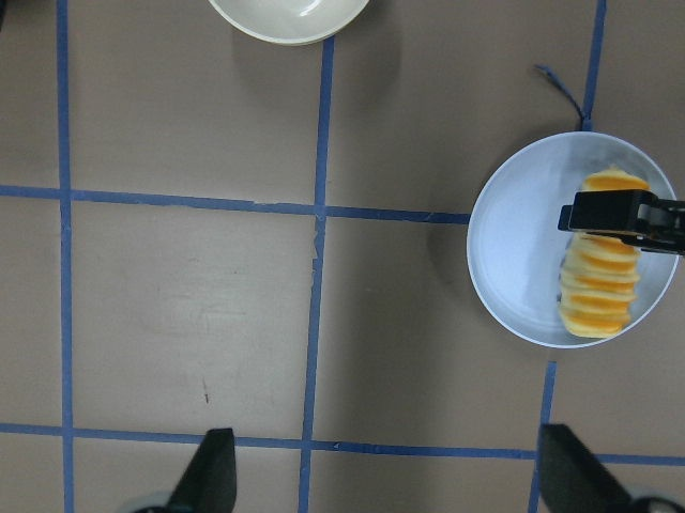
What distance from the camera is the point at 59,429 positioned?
0.502 meters

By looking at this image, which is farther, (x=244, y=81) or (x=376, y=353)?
(x=376, y=353)

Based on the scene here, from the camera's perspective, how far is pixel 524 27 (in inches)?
17.71

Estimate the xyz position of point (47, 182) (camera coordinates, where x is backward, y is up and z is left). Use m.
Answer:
(-0.465, 0.069, 0.282)

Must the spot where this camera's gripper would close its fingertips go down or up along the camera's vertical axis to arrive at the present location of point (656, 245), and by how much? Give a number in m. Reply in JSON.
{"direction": "up", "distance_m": 0.066}

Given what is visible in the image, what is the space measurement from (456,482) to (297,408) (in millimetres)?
185

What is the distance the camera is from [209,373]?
0.495 meters

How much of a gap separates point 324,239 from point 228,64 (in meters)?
0.183

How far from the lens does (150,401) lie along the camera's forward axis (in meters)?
0.499

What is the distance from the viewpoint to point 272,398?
1.640 feet

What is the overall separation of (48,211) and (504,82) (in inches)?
17.50

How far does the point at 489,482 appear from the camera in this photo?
0.518 meters

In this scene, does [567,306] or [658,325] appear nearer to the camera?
[567,306]

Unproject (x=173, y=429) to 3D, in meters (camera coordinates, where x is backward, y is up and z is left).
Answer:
(-0.503, -0.177, 0.176)

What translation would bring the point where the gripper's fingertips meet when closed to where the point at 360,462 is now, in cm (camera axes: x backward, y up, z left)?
(-35.1, -15.6, -0.2)

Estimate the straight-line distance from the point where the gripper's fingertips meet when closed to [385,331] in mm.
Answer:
333

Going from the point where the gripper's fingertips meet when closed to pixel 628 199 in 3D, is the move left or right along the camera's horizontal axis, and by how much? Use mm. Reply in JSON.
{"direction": "right", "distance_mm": 185}

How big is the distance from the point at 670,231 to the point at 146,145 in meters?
0.435

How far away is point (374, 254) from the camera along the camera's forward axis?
18.89 inches

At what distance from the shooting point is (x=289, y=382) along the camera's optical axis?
0.497 m

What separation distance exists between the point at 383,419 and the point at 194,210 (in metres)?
0.281

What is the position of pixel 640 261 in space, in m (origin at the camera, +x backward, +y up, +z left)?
(-0.475, -0.005, -0.282)

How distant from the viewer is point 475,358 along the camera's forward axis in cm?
49.8

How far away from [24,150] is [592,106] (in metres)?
0.532
